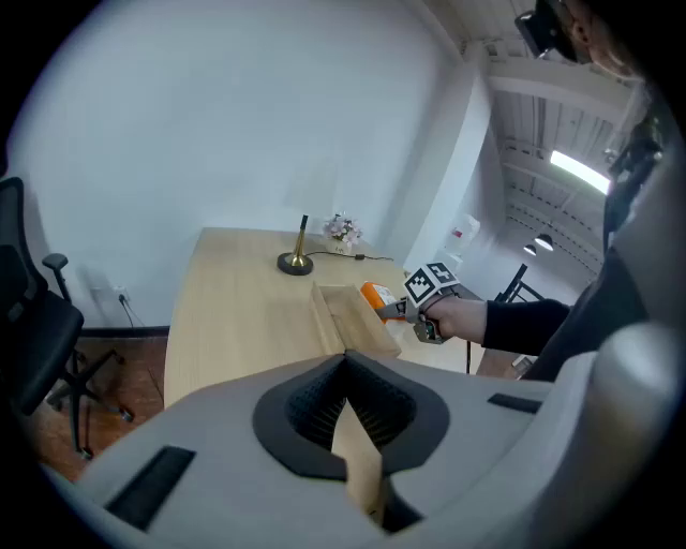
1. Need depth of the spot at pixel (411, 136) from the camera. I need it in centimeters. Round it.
89 cm
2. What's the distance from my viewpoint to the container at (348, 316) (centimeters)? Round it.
43 cm
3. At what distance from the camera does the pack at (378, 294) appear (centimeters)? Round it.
44 cm
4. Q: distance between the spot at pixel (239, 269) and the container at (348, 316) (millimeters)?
370 mm
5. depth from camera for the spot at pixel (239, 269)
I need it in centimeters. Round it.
46 cm
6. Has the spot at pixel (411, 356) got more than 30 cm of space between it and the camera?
yes
